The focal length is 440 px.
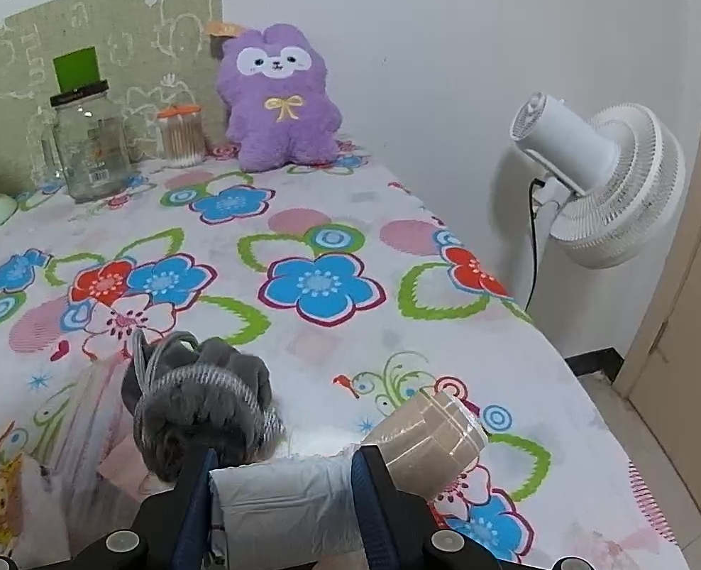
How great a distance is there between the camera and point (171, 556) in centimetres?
6.4

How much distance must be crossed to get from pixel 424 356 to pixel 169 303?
0.168 metres

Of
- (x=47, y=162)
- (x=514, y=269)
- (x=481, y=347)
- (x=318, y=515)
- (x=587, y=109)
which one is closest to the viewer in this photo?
(x=318, y=515)

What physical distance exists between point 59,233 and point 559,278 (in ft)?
3.269

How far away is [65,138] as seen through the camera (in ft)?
1.336

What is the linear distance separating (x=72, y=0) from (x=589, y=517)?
745 mm

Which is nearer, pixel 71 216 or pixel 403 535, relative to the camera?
pixel 403 535

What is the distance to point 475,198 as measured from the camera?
778 mm

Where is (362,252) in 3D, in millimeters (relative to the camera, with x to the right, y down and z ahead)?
(10, -25, 330)

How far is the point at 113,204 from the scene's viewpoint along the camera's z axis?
43.7cm

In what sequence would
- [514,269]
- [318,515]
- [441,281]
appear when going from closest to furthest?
1. [318,515]
2. [441,281]
3. [514,269]

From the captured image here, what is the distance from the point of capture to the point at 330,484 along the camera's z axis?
10.9 centimetres

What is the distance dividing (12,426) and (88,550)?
0.183 m

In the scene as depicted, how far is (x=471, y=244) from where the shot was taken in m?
0.832

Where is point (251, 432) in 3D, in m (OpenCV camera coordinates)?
(-0.032, 0.048, 0.134)

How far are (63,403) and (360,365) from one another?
0.549 feet

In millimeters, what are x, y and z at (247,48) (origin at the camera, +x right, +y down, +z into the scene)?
(-117, -308, 493)

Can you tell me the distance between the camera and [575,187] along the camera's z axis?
0.602m

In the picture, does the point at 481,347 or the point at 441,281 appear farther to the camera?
the point at 441,281

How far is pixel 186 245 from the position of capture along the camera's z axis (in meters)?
0.344

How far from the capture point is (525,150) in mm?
599

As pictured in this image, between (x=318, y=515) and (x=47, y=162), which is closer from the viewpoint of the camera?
(x=318, y=515)

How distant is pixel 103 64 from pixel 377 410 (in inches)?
23.29
